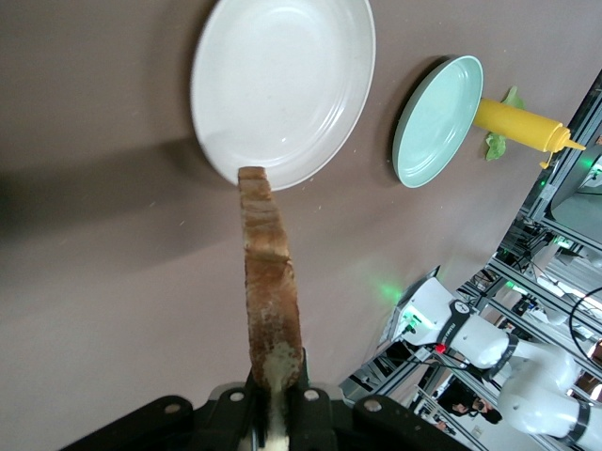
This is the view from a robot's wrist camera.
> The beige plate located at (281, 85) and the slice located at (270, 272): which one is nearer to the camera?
the slice
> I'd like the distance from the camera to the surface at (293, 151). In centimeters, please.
about 37.8cm
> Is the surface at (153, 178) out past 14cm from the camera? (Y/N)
Y
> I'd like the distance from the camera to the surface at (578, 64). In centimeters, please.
about 93.8cm
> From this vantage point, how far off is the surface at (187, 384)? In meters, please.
about 0.496m
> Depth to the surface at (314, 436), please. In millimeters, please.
about 90mm
